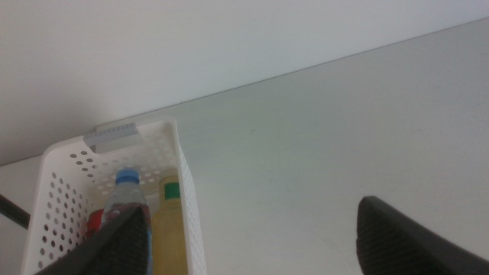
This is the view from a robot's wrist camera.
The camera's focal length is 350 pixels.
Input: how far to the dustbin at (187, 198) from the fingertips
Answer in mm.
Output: Around 313 mm.
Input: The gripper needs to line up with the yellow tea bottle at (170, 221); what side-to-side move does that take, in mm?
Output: Left 106 mm.
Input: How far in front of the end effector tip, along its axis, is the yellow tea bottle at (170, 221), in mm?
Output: Around 303 mm.
